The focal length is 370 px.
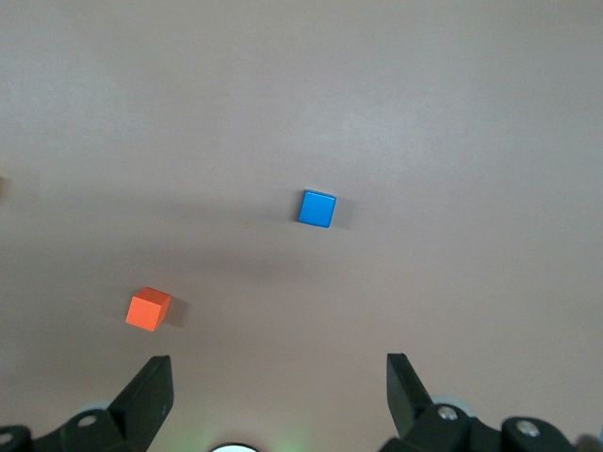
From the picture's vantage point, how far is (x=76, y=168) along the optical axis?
615 millimetres

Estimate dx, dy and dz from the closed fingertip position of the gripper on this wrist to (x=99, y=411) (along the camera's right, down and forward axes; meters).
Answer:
(-0.049, -0.006, -0.059)

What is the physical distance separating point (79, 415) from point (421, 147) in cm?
59.0

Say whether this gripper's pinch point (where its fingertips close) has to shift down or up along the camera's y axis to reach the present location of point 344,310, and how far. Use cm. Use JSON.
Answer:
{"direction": "down", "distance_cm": 8.8}

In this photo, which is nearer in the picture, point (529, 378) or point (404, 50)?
point (404, 50)

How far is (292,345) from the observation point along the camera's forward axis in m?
0.666

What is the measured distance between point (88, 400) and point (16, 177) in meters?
0.434

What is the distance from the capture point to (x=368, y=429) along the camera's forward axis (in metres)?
0.695

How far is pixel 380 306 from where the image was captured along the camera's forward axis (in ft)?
2.133

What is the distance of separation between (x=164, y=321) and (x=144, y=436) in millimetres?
587

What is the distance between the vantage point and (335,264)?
0.638 meters

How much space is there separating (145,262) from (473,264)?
57.6 centimetres

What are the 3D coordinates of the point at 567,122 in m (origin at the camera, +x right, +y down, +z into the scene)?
(0.430, -0.171, 0.588)

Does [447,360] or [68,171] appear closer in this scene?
[68,171]

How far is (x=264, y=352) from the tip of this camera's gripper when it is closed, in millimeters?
538

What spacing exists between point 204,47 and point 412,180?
0.399m

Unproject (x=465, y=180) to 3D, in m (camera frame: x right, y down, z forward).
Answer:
(0.271, -0.079, 0.608)

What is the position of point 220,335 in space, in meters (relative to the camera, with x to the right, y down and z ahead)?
(-0.152, 0.198, 0.665)

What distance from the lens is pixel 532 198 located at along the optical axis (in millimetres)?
611

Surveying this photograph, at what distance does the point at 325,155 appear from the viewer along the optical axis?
605 millimetres

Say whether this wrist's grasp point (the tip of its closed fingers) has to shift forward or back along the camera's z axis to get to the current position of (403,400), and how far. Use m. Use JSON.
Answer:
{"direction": "back", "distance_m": 0.039}

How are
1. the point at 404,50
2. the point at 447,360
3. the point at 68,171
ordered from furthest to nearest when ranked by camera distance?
the point at 447,360 > the point at 68,171 > the point at 404,50

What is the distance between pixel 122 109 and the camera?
59.7 cm

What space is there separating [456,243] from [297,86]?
377mm

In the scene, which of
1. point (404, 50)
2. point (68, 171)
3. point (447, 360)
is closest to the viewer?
point (404, 50)

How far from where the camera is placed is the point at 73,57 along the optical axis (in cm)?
58.3

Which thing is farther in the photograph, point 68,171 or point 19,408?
point 19,408
